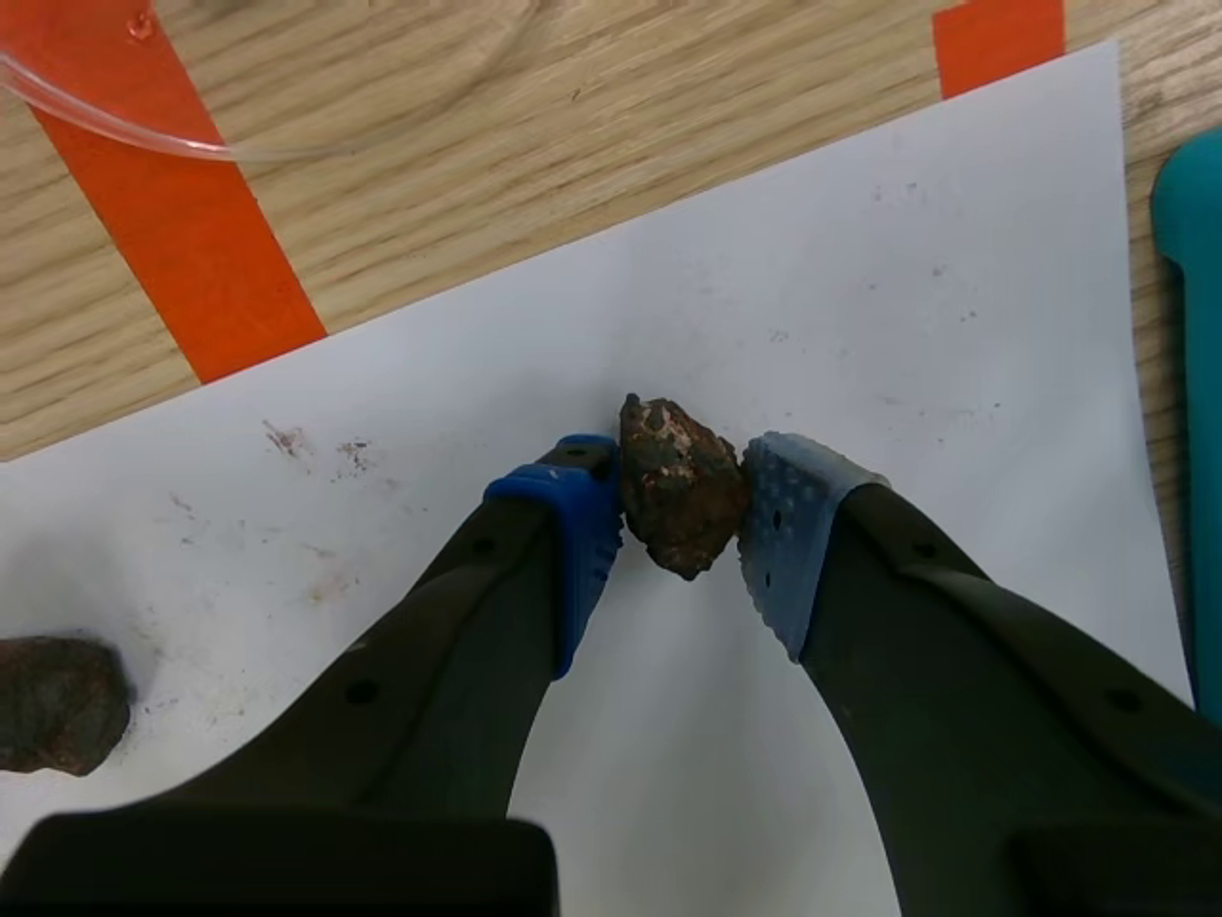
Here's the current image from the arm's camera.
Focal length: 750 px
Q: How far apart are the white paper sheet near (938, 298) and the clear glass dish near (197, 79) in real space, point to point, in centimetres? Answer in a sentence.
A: It comes to 10.8 centimeters.
